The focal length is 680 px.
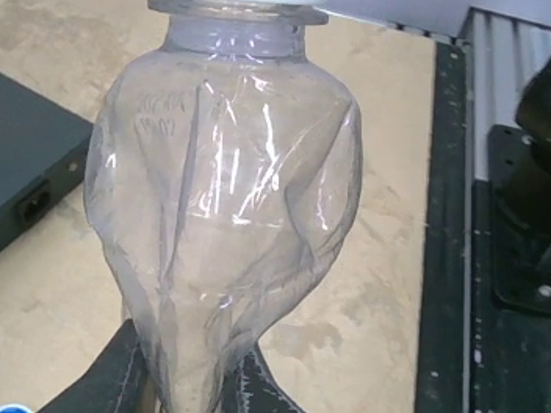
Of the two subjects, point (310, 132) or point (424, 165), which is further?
point (424, 165)

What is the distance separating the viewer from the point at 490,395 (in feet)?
1.474

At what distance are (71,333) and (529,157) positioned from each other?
35.3 centimetres

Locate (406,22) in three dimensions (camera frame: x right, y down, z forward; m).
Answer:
(0.148, -0.210, 0.792)

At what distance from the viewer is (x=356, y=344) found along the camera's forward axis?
0.460 m

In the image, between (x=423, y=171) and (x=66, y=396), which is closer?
(x=66, y=396)

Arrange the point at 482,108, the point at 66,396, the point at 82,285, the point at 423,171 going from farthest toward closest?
1. the point at 482,108
2. the point at 423,171
3. the point at 82,285
4. the point at 66,396

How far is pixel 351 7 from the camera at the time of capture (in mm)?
790

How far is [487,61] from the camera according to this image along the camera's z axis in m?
0.707

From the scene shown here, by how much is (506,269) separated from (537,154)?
0.088 m

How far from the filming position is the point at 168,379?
0.113 m

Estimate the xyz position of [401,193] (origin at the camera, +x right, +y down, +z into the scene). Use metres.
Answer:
(0.102, -0.010, 0.564)

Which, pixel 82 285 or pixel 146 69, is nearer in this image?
pixel 146 69

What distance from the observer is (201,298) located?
0.109 metres

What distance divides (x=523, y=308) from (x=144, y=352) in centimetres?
42.8

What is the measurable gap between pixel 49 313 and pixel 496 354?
303 mm

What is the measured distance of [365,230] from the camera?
1.739 ft

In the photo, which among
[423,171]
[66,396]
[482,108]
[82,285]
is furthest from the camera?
[482,108]

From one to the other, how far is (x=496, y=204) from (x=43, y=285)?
0.355 metres

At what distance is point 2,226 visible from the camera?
0.439m

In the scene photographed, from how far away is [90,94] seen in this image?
1.906 feet

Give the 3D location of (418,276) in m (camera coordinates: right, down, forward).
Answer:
(0.105, 0.052, 0.509)

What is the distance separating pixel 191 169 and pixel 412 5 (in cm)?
72.0
